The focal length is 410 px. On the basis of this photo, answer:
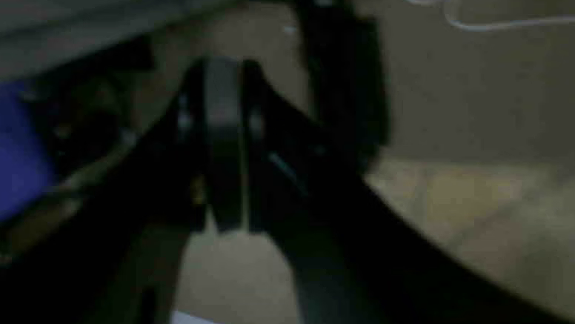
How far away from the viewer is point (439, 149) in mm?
450

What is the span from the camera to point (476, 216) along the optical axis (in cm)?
47.4

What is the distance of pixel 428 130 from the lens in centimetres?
44.4

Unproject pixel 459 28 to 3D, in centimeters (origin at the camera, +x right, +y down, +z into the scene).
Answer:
(15.7, -12.4, 38.6)

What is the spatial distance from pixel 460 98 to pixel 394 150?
8.8cm

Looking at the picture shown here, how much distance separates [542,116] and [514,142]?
34mm

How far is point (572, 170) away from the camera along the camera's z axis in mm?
418

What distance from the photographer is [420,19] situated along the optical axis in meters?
0.39

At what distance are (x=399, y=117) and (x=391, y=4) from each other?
0.388ft

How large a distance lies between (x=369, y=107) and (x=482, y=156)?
120mm

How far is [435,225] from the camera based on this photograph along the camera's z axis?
0.49 m

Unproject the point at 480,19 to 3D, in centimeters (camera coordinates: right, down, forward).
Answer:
(17.2, -12.9, 37.6)

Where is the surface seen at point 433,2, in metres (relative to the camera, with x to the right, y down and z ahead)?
(0.134, -0.147, 0.380)

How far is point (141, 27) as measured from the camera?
0.18m

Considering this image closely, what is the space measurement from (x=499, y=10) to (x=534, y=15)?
0.087 ft

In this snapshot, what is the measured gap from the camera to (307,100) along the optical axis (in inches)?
17.98

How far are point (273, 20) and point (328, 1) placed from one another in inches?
2.51

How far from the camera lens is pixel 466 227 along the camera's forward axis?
484 millimetres
